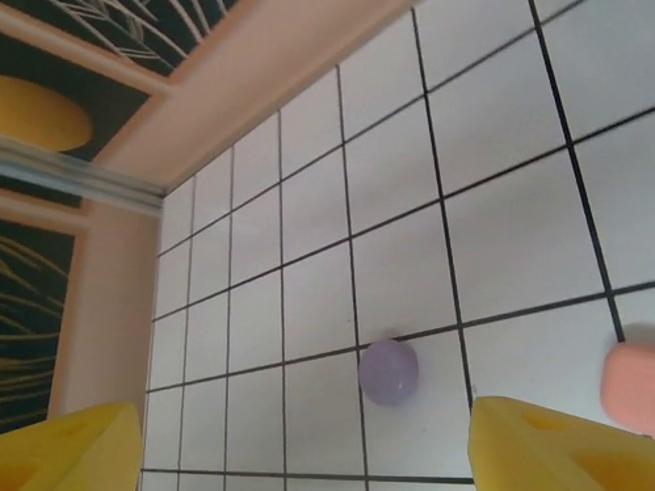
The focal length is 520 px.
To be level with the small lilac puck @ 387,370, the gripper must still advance 0.232 metres.
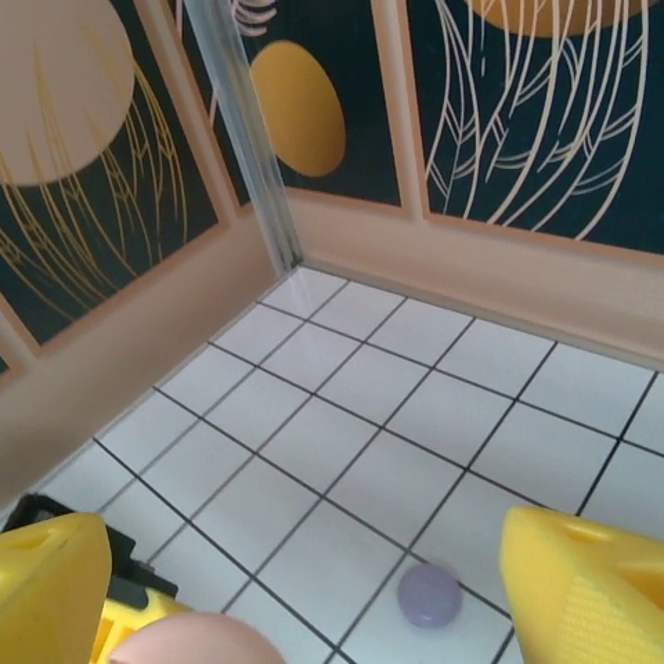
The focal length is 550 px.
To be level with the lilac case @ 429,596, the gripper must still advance 0.223 metres.
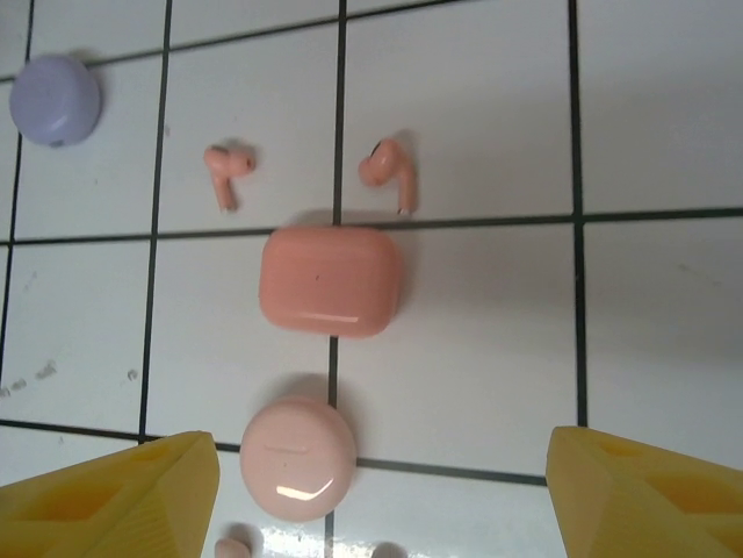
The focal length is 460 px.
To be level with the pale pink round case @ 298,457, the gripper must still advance 0.063 metres.
